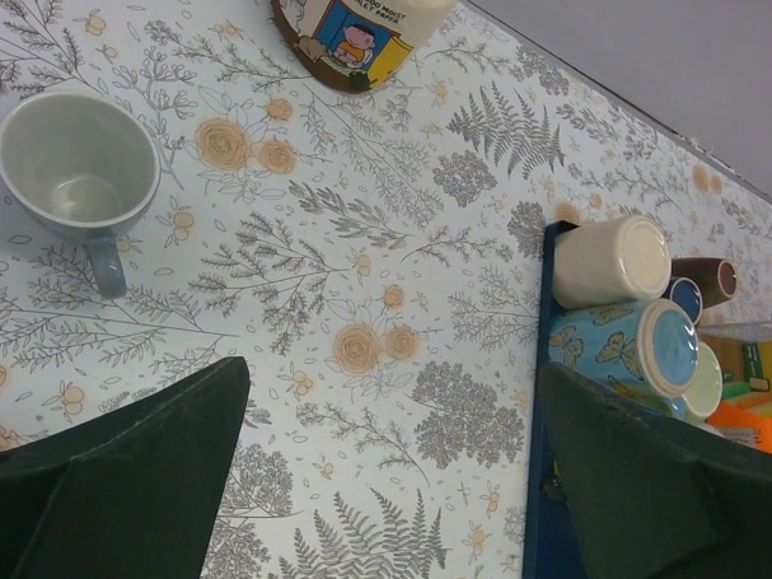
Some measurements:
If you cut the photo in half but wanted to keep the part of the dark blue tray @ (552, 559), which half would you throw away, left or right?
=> left
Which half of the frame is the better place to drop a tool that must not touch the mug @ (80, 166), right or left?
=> right
